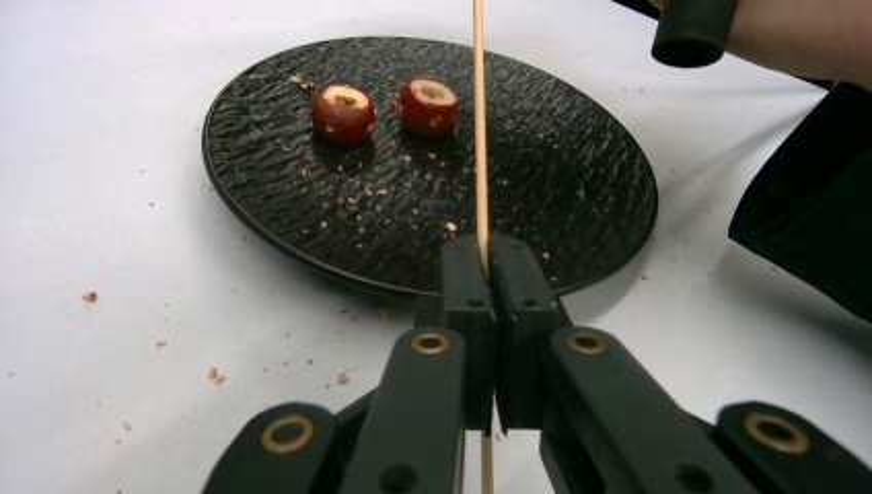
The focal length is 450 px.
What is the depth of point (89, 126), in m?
0.21
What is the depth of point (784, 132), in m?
0.33
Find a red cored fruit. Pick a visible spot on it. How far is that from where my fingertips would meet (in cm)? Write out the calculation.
Where the fingertips would meet: at (474, 276), depth ~ 11.4 cm
Red cored fruit: at (344, 110), depth ~ 20.4 cm
Ahead = object depth - fingertip depth = 20.4 - 11.4 = 9.0 cm
Right of the fingertips ~ -5.2 cm
Down from the fingertips ~ -7.0 cm
Straight-line distance = sqrt(ahead**2 + right**2 + down**2) = sqrt(9.0**2 + (-5.2)**2 + (-7.0)**2) = 12.5 cm
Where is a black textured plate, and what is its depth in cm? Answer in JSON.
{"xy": [354, 206], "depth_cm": 18.2}
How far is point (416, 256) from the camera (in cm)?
16.5
